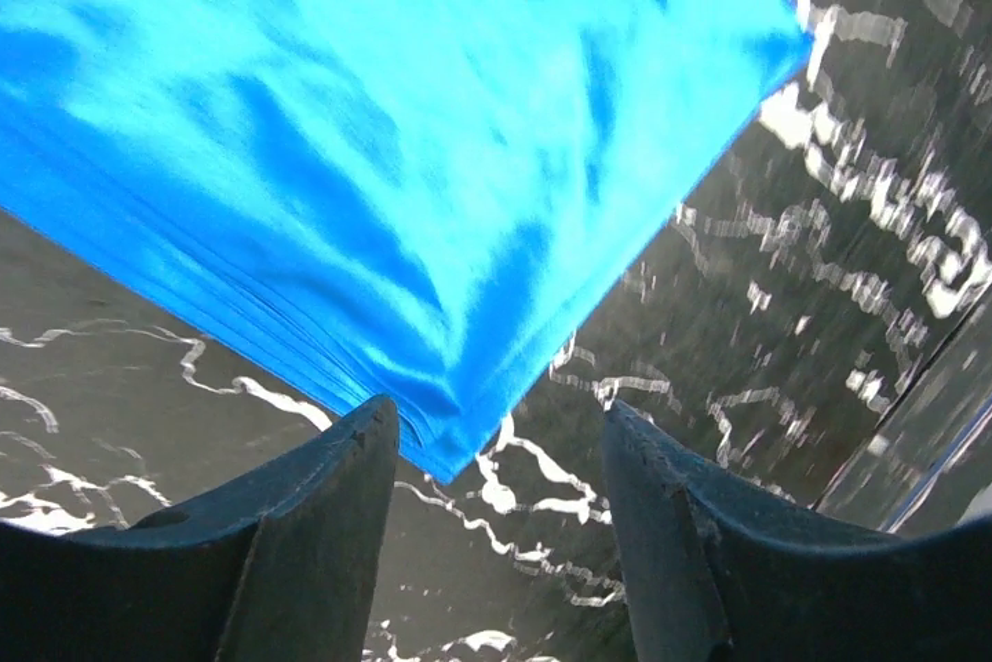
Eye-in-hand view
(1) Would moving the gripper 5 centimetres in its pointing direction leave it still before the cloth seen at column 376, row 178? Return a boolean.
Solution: true
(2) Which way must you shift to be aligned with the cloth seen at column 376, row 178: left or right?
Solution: left
